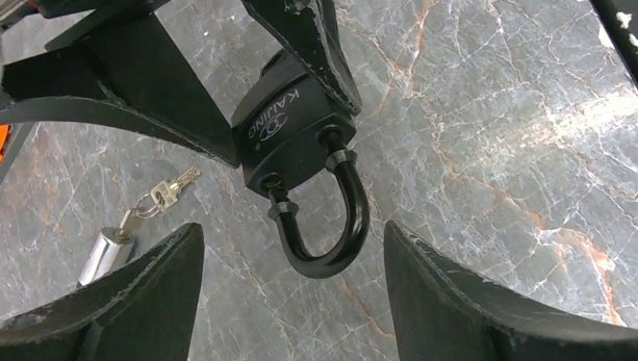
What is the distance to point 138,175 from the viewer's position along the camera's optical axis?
32.8 cm

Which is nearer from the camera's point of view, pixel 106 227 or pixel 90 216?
pixel 106 227

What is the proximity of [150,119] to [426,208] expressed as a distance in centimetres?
14.9

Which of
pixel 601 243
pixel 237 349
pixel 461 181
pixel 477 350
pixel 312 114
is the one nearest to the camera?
pixel 477 350

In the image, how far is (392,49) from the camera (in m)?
0.27

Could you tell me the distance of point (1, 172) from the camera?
1.264 feet

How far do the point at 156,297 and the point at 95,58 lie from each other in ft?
0.31

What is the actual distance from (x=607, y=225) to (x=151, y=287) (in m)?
0.21

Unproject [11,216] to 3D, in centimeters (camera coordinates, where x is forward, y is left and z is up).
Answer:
(37.6, 26.7, -3.2)

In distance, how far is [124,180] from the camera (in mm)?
333

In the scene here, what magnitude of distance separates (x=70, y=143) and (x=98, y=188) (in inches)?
2.20

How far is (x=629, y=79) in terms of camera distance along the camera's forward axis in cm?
21.8

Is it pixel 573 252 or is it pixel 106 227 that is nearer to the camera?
pixel 573 252

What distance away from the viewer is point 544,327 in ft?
0.23

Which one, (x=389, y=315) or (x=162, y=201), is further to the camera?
(x=162, y=201)

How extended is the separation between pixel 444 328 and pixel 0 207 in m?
0.43

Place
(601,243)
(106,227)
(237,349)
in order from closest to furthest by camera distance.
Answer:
(601,243) → (237,349) → (106,227)

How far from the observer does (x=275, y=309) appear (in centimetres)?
26.8

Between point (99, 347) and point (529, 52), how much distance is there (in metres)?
0.24

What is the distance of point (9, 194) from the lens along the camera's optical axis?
383 mm

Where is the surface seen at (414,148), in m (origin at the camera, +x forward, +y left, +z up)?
(0.252, -0.053, 0.018)

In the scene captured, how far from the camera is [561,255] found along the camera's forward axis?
217mm

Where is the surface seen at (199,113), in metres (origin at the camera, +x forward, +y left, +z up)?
(0.195, 0.053, 0.029)
